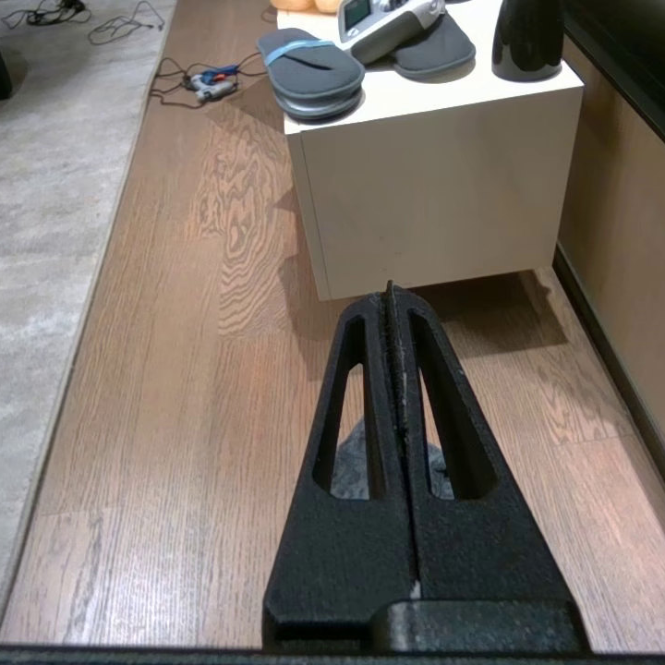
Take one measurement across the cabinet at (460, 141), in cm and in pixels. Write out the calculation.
Real span ≈ 38.0 cm
Edge pixels: (292, 166), (577, 124)
Span in the image = sqrt((577 - 292)^2 + (166 - 124)^2) = 288 px
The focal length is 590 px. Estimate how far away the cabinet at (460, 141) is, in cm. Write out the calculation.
Depth = focal length * real span / span in the image = 590 * 38.0 / 288 = 77.8 cm
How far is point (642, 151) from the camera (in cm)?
72.2
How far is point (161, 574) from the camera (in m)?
0.782
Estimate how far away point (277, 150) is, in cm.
149.4
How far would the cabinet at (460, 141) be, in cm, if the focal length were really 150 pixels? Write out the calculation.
Depth = focal length * real span / span in the image = 150 * 38.0 / 288 = 19.8 cm
